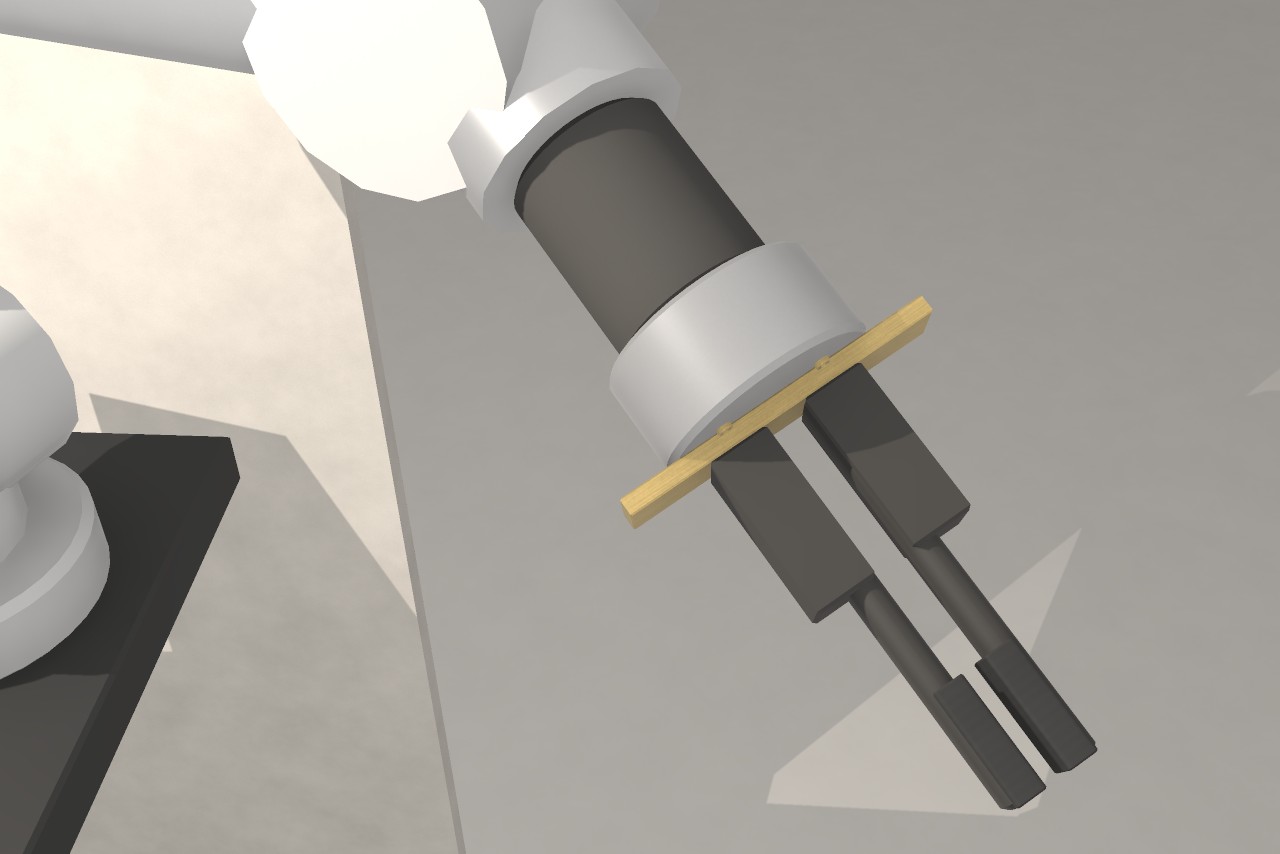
### does the camera sit more than 0.9 m from pixel (438, 143)
Nope.

### Which is closer to where the photo was taken from, pixel (709, 65) or pixel (1013, 474)? Answer in a sentence.
Looking at pixel (709, 65) and pixel (1013, 474), what sits nearer the lens is pixel (1013, 474).

### Need the farther of pixel (1184, 514) and pixel (682, 809) from the camera. Answer in a sentence.
For pixel (1184, 514) versus pixel (682, 809), the deeper object is pixel (1184, 514).

### Looking at this photo, what's the depth of pixel (470, 611)? Answer in a sentence.
Seen from the camera, pixel (470, 611) lies at a depth of 1.8 m.

